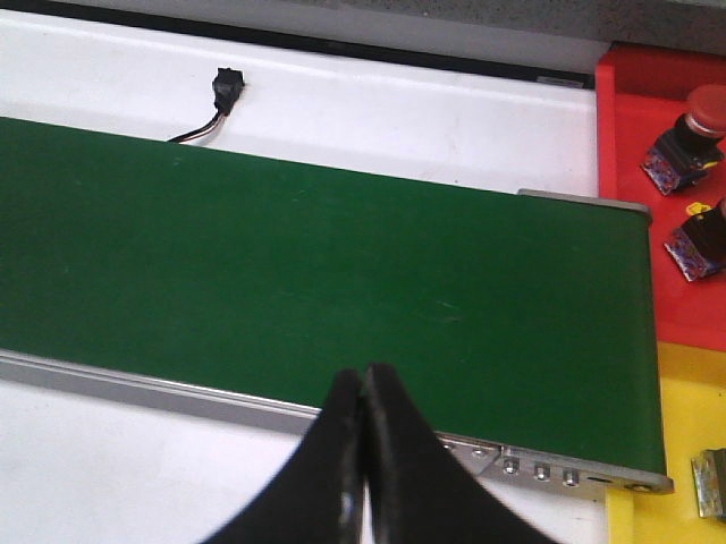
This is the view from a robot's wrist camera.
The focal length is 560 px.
1. Which side of the red cap at column 707, row 99 is its near side to the gripper, right or left, as the camera sees it?
Left
2. Which way should the camera turn, left or right, for the red cap at column 707, row 99 to leave the frame before whatever is at the centre of the current view does?
Left
3. Suppose the planner flips the frame vertically. Which side, right or left, holds the red tray at column 647, row 84?
Right
